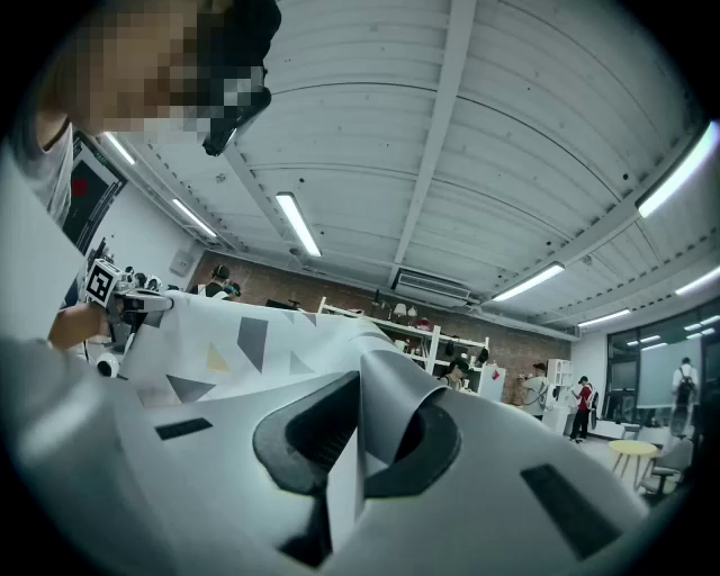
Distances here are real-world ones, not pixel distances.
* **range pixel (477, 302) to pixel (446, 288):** 0.89 m
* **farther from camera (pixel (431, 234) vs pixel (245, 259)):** Pixel (245, 259)
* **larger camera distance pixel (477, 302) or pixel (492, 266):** Pixel (477, 302)
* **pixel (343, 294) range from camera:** 3.59 m
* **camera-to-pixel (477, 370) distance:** 2.38 m
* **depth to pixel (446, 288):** 2.76 m
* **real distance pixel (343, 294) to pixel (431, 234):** 2.16 m
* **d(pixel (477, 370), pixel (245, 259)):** 5.58 m
